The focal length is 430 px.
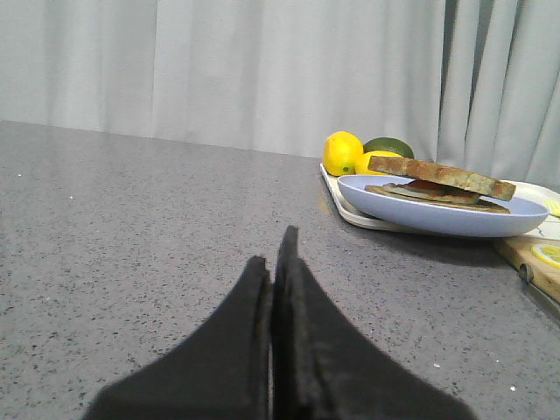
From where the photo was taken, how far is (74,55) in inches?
29.04

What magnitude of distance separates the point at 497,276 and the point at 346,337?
1.232 feet

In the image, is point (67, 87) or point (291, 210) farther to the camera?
point (67, 87)

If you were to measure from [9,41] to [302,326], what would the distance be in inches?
33.23

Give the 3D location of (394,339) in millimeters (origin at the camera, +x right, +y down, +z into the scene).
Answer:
(75, 99, 286)

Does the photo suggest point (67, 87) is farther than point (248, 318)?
Yes

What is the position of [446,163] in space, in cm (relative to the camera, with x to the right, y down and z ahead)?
(31.0, -5.1, 80.5)

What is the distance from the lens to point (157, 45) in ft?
2.401

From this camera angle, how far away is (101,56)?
0.737 metres

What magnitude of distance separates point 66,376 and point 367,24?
2.233ft

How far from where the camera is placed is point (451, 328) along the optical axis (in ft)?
1.011

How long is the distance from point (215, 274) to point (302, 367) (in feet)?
0.911

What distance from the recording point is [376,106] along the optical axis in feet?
2.543

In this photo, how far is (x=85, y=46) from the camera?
0.732 meters

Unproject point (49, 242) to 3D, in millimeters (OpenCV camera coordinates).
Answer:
(-192, 43, 360)

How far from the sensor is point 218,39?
0.732m

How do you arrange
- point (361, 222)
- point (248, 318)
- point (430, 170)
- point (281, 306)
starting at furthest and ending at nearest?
point (361, 222) > point (430, 170) > point (281, 306) > point (248, 318)

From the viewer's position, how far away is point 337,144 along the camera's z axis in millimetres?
653

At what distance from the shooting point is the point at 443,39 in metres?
0.728

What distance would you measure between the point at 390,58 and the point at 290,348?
737mm

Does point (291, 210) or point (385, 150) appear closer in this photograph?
point (291, 210)

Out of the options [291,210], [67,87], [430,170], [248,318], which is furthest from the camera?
[67,87]

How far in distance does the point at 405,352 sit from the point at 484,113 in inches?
24.74
